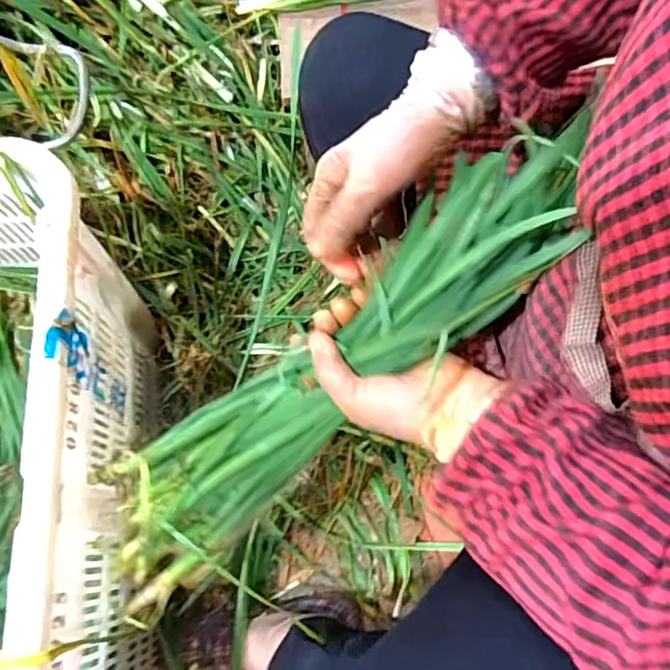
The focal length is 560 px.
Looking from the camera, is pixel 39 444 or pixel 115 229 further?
pixel 115 229

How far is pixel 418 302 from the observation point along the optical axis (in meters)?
0.357

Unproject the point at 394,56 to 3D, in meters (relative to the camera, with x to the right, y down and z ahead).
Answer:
(0.052, -0.242, 0.492)

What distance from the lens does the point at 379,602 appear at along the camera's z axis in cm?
69.0

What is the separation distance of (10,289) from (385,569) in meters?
0.590

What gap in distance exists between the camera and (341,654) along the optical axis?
0.388 metres

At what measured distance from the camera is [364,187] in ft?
1.183

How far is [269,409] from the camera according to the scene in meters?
0.401

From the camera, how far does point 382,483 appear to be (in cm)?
75.0

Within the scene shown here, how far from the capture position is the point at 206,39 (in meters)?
0.826

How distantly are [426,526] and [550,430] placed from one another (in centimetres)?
45.0

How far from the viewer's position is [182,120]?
79.4 centimetres

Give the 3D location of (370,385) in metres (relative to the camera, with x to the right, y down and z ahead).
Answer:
(0.023, 0.034, 0.364)

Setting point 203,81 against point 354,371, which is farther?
point 203,81

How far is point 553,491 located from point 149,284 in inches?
26.09

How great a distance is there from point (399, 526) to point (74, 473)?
0.404 metres

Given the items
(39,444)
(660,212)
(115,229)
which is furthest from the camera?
(115,229)

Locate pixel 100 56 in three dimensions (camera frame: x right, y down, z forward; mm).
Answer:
(-311, -369, 765)

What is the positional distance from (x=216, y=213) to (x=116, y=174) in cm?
14.3

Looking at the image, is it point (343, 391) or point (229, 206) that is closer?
point (343, 391)

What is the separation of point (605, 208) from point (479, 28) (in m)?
0.151

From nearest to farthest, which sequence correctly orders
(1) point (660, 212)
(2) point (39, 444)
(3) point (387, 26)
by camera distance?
(1) point (660, 212) < (2) point (39, 444) < (3) point (387, 26)

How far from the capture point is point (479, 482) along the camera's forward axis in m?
0.315
